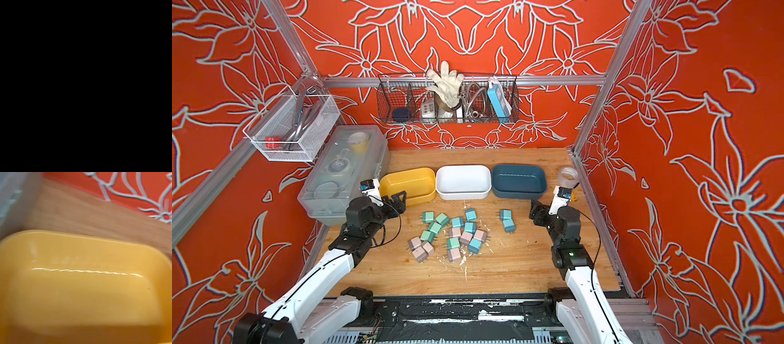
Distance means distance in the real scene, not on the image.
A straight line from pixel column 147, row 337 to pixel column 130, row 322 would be 35 millimeters long.
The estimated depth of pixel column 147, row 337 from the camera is 290 millimeters.
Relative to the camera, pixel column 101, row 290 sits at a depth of 333 millimeters.
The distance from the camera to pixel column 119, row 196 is 502 millimeters.
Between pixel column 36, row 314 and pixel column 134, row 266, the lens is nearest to pixel column 36, row 314.
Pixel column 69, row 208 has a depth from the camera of 454 millimeters.
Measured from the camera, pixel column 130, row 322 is 304 millimeters away.
